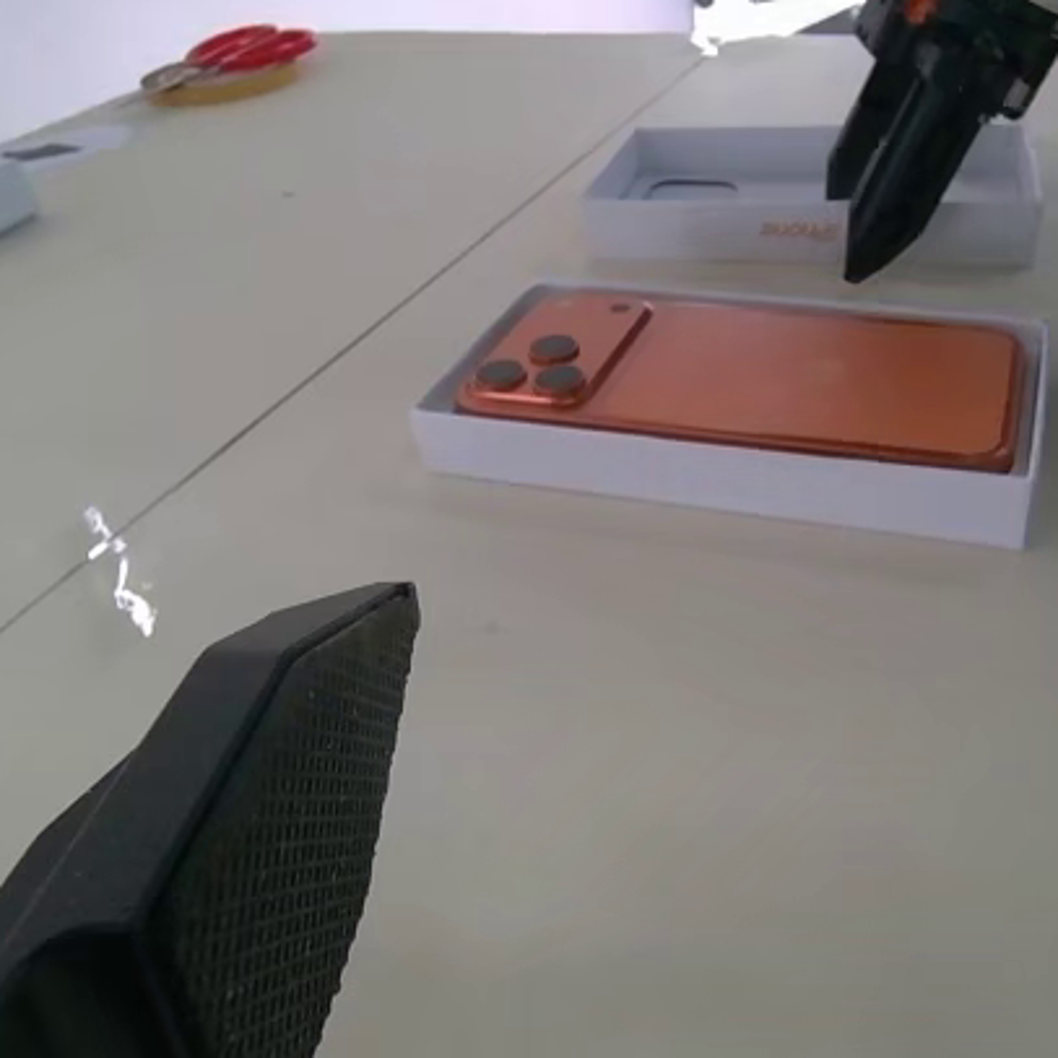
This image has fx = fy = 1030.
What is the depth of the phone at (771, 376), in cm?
30.7
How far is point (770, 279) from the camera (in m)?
0.391
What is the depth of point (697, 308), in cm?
33.9
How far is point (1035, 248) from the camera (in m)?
0.381
